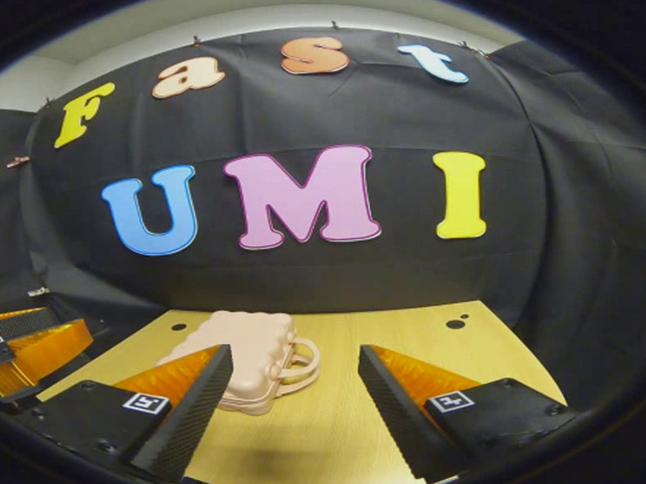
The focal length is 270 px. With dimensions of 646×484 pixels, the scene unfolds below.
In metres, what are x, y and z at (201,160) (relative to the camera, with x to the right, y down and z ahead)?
(-0.325, -0.261, 0.633)

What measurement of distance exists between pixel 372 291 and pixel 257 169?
48.9 cm

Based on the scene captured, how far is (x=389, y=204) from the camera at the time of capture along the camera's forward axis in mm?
652

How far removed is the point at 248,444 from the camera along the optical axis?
0.971 ft

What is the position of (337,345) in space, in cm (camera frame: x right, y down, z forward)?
(4.1, 29.0, 60.1)

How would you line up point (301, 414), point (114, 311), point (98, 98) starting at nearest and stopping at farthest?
point (301, 414) → point (98, 98) → point (114, 311)

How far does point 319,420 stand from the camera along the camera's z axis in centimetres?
36.2

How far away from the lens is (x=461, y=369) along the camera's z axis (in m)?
0.452

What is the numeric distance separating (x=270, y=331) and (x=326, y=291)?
0.245 metres

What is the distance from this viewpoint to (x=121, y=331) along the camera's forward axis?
2.199ft

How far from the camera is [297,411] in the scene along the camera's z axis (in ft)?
1.267

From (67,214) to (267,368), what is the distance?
75.7 cm

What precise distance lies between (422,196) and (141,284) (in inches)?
34.87

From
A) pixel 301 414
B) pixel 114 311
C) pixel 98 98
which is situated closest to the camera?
pixel 301 414

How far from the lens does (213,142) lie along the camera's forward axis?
621mm

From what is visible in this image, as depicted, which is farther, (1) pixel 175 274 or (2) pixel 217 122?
(1) pixel 175 274

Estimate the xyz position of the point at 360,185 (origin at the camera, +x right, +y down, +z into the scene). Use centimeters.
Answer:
(9.8, -16.3, 64.3)

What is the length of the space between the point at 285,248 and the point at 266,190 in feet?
0.595

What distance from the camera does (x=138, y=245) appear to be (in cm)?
64.7

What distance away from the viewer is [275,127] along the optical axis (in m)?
0.612

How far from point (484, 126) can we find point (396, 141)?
0.310m

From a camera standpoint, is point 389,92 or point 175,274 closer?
point 389,92
